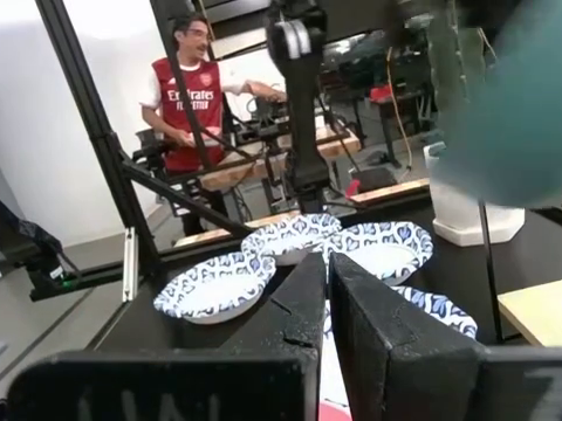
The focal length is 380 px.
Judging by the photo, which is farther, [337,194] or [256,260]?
[337,194]

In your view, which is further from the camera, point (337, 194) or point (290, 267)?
point (337, 194)

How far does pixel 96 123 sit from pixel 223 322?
478 mm

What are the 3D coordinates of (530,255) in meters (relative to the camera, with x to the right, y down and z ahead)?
(0.329, 0.059, 0.486)

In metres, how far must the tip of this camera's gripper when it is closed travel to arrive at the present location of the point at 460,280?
0.44

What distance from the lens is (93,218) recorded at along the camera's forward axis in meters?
4.90

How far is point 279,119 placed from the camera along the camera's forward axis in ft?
6.46

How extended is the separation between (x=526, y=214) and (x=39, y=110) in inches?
202.11

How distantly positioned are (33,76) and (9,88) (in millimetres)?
311

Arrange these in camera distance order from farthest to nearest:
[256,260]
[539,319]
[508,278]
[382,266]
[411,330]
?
[256,260], [382,266], [508,278], [539,319], [411,330]

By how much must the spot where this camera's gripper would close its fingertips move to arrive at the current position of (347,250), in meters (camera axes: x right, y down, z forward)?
(0.094, 0.048, 0.515)

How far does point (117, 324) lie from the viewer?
645mm

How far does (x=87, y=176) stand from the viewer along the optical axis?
15.490ft

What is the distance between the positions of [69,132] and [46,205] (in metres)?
0.99

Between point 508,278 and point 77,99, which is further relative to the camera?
point 77,99

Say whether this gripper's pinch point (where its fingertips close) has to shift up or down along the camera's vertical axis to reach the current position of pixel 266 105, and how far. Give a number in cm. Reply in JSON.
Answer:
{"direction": "up", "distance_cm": 59.2}

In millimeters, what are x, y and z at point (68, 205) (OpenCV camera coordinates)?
(-2633, -65, 4824)

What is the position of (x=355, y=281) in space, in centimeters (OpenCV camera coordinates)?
(1.7, 1.6, 8.4)

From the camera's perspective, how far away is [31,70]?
433.9cm

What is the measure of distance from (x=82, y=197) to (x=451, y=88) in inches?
199.30

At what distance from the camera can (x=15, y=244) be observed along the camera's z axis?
0.83 meters

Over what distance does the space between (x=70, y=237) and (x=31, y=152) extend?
1121mm

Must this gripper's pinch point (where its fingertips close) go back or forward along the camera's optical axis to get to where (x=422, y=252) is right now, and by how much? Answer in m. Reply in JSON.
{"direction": "forward", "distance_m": 0.396}

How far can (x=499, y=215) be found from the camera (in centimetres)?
53.2

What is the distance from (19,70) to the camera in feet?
14.24

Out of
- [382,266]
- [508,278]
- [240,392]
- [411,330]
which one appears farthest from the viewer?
[382,266]

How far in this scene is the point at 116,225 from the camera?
15.978 ft
